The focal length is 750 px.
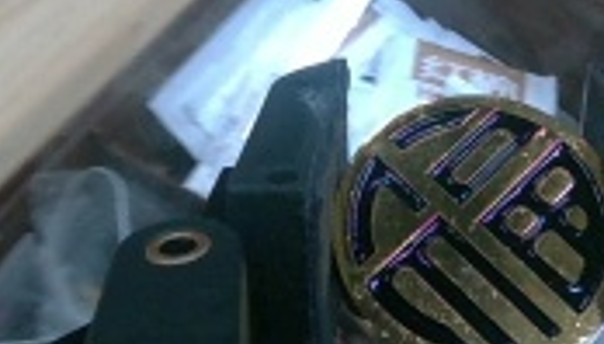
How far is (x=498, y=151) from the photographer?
9.4 centimetres

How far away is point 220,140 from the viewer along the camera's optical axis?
0.246 m

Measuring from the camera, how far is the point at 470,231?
91 millimetres

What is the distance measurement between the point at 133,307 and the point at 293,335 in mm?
19

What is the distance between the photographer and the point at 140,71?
0.233m

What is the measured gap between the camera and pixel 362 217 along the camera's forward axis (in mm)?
94

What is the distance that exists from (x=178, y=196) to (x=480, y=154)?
0.135m

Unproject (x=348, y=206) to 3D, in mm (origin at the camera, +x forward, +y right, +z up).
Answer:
(94, 6, -4)

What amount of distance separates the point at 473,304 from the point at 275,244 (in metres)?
0.025

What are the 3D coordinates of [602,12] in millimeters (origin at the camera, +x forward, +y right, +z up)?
(237, 100, 53)

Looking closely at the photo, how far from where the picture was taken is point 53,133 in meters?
0.216

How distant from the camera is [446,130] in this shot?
0.318 feet

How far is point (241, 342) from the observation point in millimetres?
63

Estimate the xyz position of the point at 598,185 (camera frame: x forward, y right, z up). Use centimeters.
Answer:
(9.0, 3.7, -0.2)

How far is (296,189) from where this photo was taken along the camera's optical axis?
0.077m

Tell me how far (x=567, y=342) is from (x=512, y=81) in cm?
19.2
